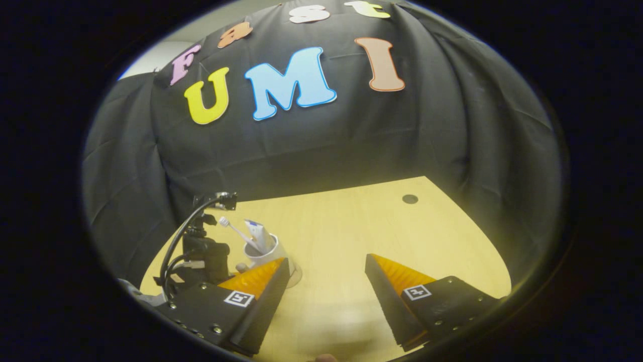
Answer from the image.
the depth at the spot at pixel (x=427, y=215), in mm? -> 385
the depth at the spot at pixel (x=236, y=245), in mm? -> 415
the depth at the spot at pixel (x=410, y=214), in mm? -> 408
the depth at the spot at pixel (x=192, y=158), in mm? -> 642
